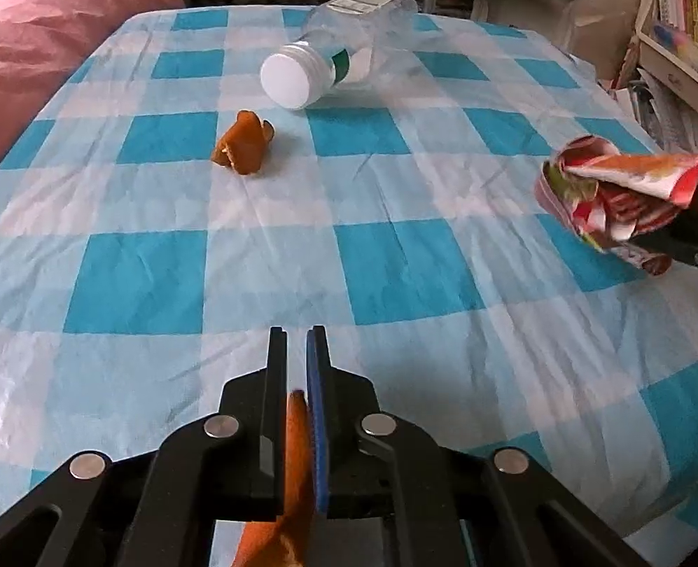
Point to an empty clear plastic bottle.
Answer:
(341, 47)

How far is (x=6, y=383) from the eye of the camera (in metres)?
0.118

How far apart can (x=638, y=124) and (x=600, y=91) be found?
0.201 ft

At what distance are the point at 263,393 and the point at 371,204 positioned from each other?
0.456 feet

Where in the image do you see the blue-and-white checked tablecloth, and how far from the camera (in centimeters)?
(222, 267), 17.0 centimeters

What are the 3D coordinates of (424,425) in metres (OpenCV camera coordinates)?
(0.026, 0.047, 0.137)

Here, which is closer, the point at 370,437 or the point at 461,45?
the point at 370,437

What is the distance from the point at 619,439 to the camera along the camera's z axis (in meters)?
0.136

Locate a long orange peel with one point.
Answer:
(285, 519)

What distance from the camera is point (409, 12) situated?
11.69 inches

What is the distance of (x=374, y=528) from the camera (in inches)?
4.47

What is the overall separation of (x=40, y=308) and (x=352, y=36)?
0.238 meters

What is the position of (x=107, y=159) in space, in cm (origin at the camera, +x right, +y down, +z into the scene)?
(-13.3, -6.7, 20.5)

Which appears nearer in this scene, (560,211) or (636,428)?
(636,428)

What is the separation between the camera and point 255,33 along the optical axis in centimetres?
34.0

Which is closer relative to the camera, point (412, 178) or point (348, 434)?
point (348, 434)

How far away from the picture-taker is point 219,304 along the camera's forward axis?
159mm

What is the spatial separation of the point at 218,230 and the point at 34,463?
0.124 meters

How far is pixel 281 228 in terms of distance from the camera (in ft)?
0.623

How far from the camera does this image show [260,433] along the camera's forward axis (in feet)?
0.247

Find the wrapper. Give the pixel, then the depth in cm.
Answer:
(643, 190), 13.8 cm
